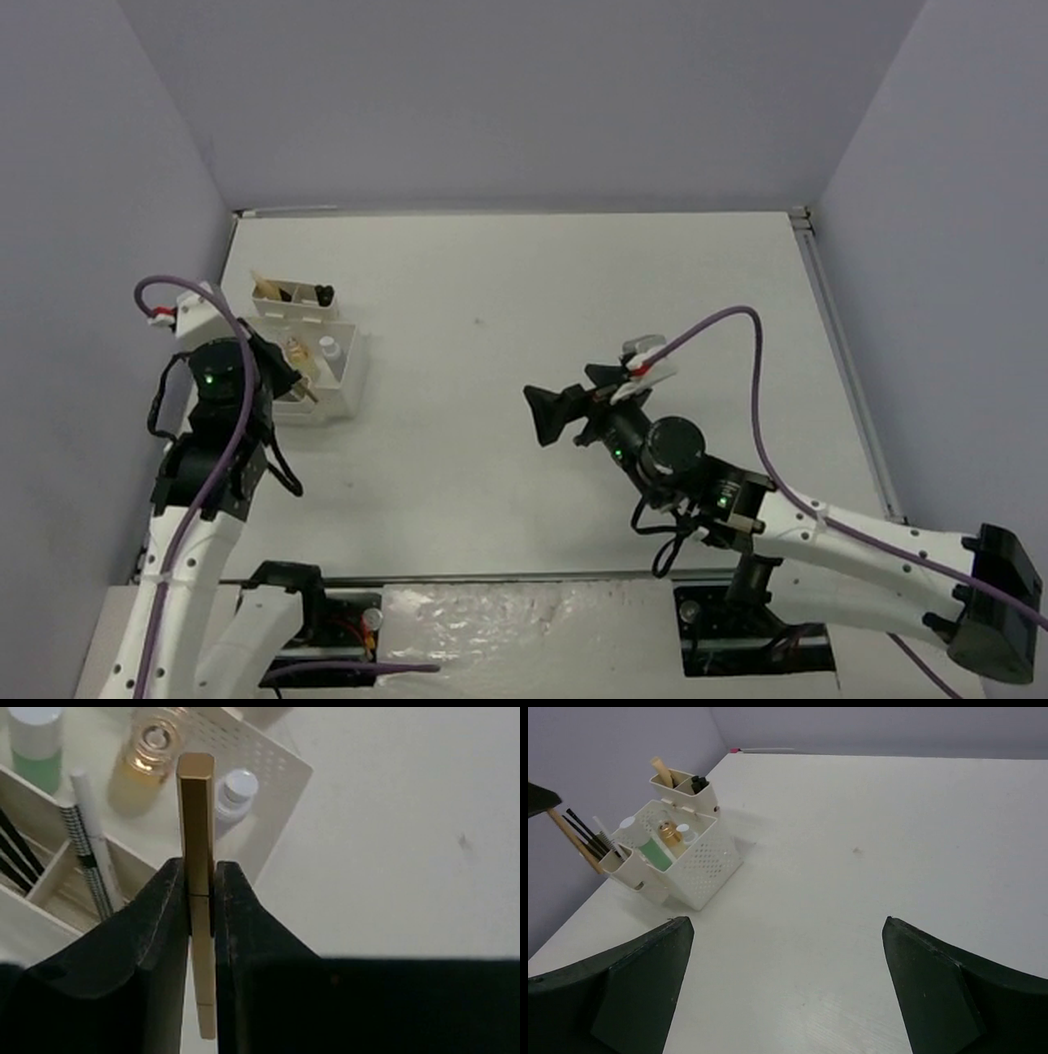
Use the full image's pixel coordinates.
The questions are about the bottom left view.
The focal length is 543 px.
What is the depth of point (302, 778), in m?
0.347
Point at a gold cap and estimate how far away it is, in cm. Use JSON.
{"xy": [149, 746], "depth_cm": 30.8}
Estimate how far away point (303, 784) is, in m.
0.338
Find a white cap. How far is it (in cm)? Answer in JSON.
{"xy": [233, 794], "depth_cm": 31.0}
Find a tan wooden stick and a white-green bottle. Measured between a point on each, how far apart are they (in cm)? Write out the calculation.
Tan wooden stick: at (195, 801), depth ≈ 11.9 cm
White-green bottle: at (36, 725), depth ≈ 27.3 cm
Offset across the image ≈ 9.8 cm
Depth offset = 27.3 − 11.9 = 15.4 cm
Total distance = √(offset across the image² + depth offset²) = √(9.8² + 15.4²) = 18.3 cm
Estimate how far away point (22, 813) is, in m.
0.269
